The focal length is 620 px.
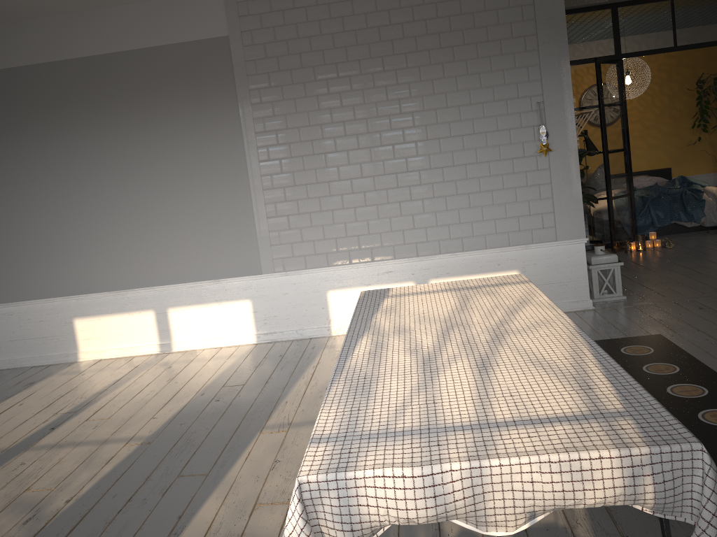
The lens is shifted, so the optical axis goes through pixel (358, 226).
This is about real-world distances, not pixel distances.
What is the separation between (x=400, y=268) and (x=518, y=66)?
6.26 ft

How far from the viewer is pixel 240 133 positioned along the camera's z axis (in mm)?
5239

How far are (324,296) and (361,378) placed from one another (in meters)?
3.52

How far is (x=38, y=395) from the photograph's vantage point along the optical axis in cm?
469

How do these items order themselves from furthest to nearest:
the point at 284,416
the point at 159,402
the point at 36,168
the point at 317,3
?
the point at 36,168 > the point at 317,3 > the point at 159,402 > the point at 284,416

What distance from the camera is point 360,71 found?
5.08m

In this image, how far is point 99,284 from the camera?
5.47m

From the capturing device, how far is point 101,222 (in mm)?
5413

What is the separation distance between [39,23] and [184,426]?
3.73m

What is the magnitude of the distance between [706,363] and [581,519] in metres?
1.84

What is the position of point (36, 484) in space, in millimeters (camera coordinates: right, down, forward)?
(-1649, 1324, 3176)

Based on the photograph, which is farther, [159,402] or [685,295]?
[685,295]

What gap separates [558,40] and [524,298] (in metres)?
3.12

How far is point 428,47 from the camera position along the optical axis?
16.5 feet

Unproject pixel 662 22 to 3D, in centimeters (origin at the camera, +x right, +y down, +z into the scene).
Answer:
(369, -248, 750)

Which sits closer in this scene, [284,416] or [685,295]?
[284,416]

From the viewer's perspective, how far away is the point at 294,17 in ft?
16.7

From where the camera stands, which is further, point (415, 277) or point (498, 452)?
point (415, 277)

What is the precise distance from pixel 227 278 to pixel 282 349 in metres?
0.81

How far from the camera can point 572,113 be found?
4986 mm

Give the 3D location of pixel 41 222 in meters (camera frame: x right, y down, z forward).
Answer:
(-2.79, -0.04, 5.46)

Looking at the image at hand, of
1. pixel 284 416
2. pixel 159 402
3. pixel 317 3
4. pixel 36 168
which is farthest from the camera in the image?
pixel 36 168

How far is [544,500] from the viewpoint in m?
1.22
